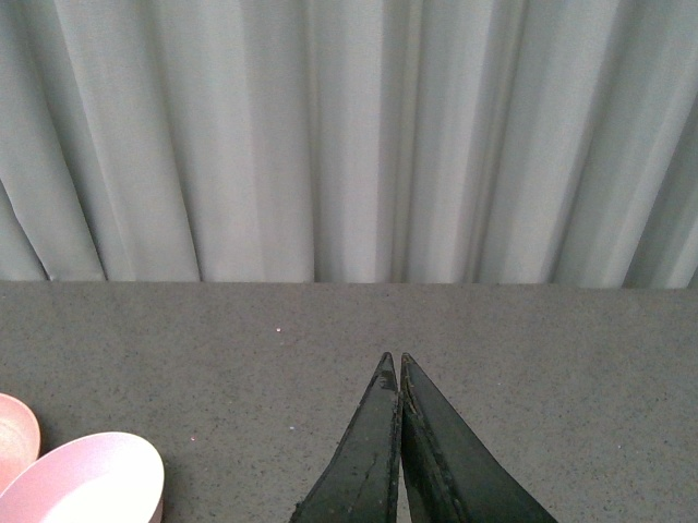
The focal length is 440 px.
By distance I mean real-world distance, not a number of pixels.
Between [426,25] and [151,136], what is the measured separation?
374 mm

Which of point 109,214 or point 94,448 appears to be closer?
point 94,448

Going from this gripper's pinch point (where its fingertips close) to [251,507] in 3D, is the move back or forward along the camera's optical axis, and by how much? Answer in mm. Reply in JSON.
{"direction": "forward", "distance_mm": 268}

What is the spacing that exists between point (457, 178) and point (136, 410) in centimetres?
49.4

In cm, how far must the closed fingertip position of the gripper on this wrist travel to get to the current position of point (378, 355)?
44.4

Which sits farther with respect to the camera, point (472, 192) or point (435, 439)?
point (472, 192)

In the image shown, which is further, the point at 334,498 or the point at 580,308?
the point at 580,308

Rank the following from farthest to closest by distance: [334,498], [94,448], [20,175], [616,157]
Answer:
[616,157] > [20,175] > [94,448] > [334,498]

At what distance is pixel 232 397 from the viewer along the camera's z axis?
47.3 cm

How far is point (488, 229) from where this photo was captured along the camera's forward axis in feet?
2.311

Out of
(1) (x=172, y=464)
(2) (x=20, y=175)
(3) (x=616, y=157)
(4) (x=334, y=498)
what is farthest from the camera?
(3) (x=616, y=157)

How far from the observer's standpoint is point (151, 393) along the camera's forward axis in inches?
18.72

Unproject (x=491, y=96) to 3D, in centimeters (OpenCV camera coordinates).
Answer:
(18.6, -22.3, 56.6)

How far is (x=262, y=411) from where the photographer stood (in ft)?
1.500

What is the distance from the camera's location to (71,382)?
488 mm

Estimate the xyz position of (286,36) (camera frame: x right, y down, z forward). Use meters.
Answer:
(-0.074, -0.270, 0.506)

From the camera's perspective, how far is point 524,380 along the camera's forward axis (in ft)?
1.647

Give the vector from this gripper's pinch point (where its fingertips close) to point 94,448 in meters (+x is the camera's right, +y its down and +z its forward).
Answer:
(-0.230, 0.136, 0.274)

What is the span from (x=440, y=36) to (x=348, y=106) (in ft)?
0.468

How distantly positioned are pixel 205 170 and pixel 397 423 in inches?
22.65

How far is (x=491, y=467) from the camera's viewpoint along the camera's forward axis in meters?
0.066

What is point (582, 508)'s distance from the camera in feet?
1.224

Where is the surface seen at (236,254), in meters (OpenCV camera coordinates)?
(-0.172, -0.019, 0.660)

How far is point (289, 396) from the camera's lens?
47.7 cm

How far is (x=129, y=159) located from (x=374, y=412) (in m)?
0.574

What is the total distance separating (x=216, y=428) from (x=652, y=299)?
645 mm

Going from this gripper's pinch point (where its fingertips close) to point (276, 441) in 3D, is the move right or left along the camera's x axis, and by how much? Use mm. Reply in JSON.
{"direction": "left", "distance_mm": 80}
